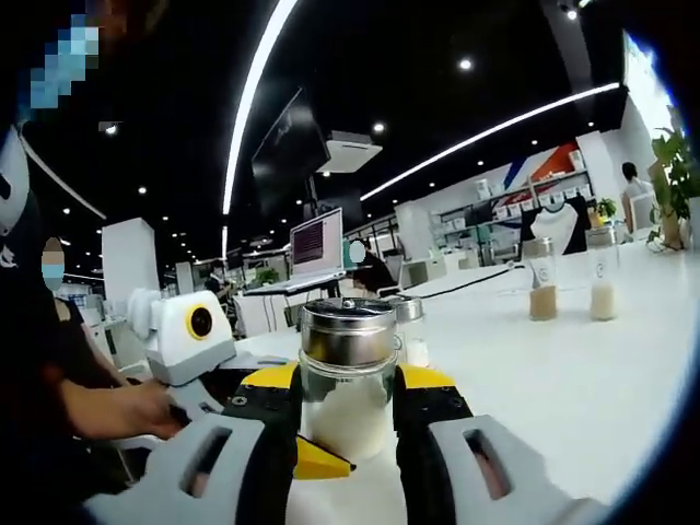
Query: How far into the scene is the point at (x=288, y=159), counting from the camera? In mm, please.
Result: 839mm
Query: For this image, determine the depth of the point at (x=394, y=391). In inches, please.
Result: 3.8in
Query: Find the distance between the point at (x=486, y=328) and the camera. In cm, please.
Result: 30.7cm
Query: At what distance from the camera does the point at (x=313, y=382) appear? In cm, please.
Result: 9.1cm
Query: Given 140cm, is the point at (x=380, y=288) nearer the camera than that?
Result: Nope
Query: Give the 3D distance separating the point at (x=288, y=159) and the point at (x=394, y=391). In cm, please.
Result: 91.9cm
